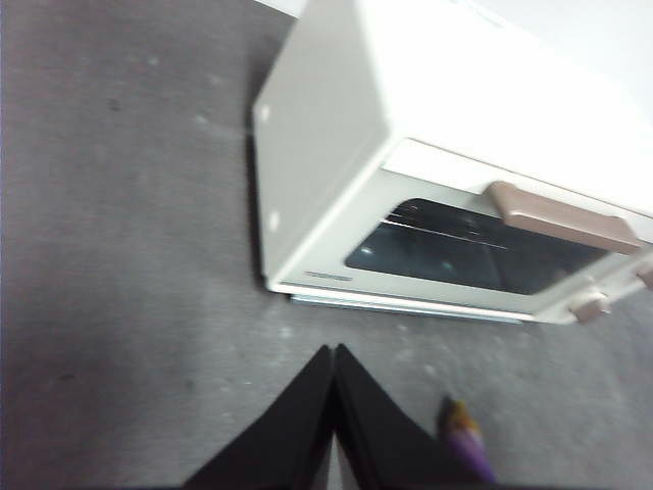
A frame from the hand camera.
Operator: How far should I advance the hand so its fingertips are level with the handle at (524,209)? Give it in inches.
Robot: 6.2 in
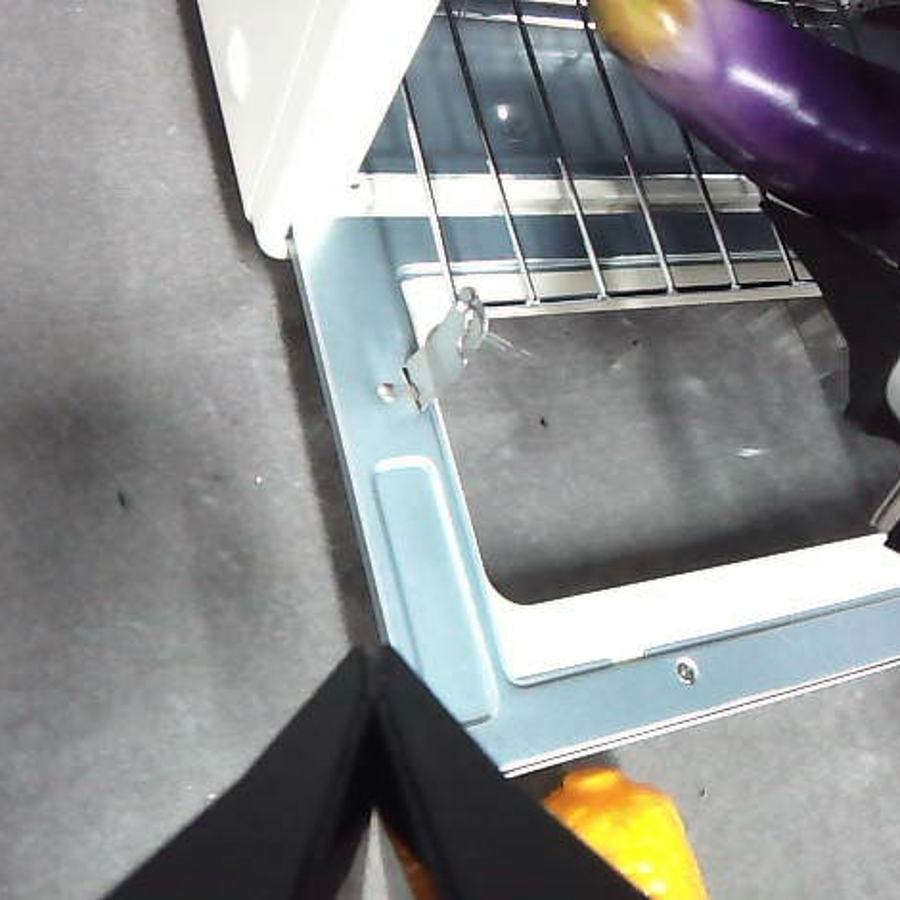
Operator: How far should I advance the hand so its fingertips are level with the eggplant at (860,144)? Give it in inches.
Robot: 4.8 in
